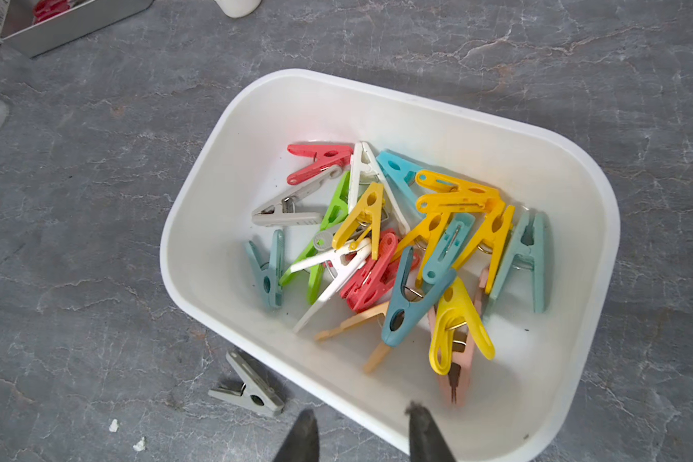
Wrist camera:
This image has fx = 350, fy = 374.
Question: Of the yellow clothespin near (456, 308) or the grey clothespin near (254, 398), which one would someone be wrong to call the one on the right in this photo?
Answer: the grey clothespin

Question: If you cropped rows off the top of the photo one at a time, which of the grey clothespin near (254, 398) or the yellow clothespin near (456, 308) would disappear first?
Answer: the yellow clothespin

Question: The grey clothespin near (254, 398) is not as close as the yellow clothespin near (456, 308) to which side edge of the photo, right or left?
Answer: right

